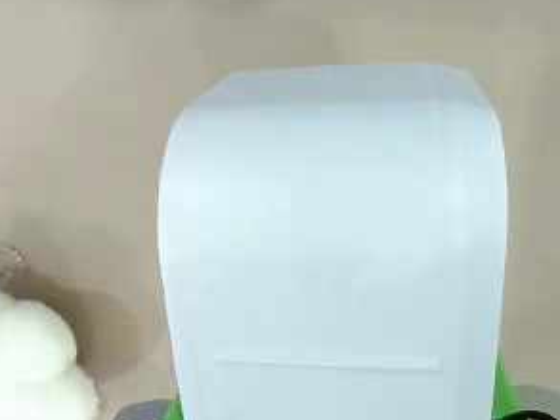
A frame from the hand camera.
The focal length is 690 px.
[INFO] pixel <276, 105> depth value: 3.8 inches
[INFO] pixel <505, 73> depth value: 8.8 inches
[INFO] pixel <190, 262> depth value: 3.8 inches
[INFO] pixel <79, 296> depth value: 11.7 inches
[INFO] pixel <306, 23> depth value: 9.4 inches
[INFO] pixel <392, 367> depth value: 3.8 inches
